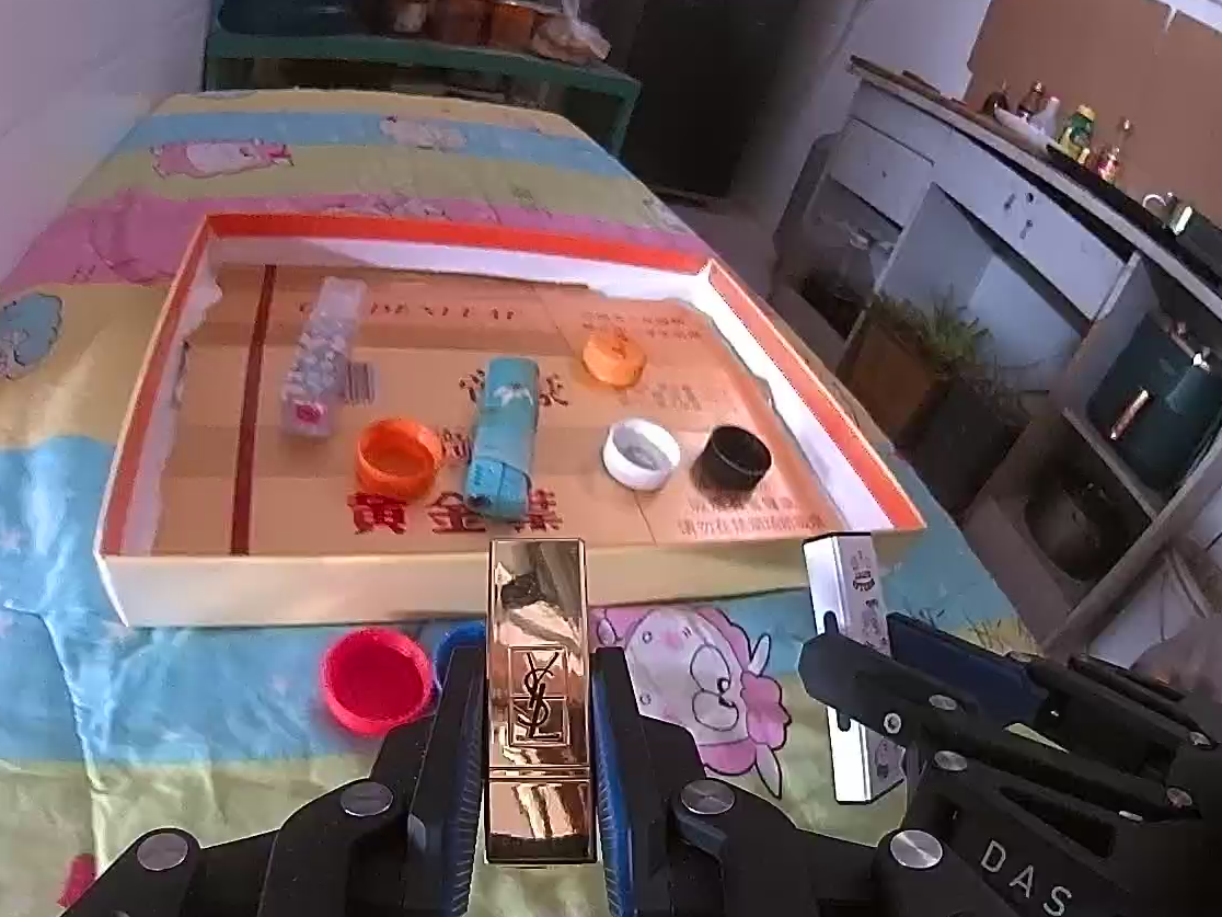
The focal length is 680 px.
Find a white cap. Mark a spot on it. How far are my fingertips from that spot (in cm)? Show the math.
Where the fingertips would meet: at (541, 668), depth ~ 13.1 cm
White cap: at (641, 455), depth ~ 28.2 cm
Ahead = object depth - fingertip depth = 28.2 - 13.1 = 15.1 cm
Right of the fingertips ~ 4.2 cm
Down from the fingertips ~ -5.0 cm
Straight-line distance = sqrt(ahead**2 + right**2 + down**2) = sqrt(15.1**2 + 4.2**2 + (-5.0)**2) = 16.5 cm
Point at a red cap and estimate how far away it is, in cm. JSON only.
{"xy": [377, 680], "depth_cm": 18.1}
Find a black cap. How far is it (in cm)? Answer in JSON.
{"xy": [733, 460], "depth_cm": 29.5}
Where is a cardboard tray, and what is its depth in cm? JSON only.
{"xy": [294, 591], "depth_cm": 17.5}
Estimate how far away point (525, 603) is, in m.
0.12
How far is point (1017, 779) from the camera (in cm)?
9.6
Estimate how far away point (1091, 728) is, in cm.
13.1
